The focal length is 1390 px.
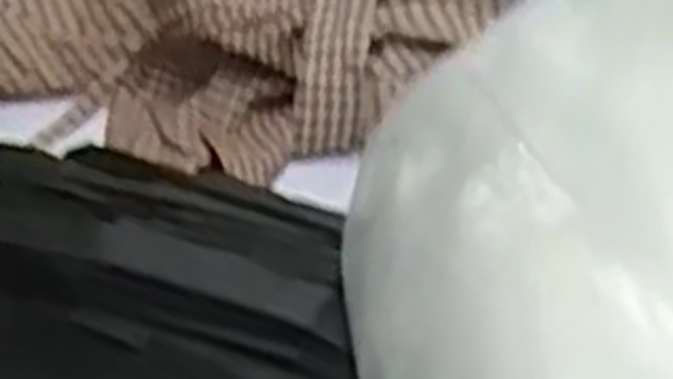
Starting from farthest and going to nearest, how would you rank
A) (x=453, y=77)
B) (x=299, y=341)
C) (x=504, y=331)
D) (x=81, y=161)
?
(x=81, y=161)
(x=299, y=341)
(x=453, y=77)
(x=504, y=331)

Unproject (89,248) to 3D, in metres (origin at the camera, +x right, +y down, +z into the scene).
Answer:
(-0.103, 0.025, 0.572)

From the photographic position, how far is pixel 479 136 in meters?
0.480

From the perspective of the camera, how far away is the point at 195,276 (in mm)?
571

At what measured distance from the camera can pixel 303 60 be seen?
76.7 cm

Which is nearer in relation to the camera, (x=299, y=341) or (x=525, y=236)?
(x=525, y=236)

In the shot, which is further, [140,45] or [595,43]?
[140,45]

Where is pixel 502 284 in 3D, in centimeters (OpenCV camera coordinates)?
(5.3, 3.0, 44.7)

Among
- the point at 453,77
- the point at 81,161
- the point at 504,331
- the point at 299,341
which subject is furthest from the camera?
the point at 81,161

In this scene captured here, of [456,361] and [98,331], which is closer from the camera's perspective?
[456,361]

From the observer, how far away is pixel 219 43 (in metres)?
0.773

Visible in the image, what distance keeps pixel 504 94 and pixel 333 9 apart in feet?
0.991

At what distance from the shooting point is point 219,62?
2.583ft

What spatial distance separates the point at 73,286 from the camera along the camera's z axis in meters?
0.567

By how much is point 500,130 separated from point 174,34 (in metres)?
0.353

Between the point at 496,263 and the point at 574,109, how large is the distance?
56 millimetres

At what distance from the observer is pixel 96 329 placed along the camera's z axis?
1.859 ft

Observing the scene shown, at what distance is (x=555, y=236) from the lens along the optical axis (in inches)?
17.32

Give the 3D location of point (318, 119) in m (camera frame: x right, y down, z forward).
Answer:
(-0.010, -0.038, 0.758)

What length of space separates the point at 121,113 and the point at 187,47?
0.055 m

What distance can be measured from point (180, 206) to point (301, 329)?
4.66 inches

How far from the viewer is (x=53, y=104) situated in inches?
31.45

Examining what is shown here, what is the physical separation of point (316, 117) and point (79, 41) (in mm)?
163
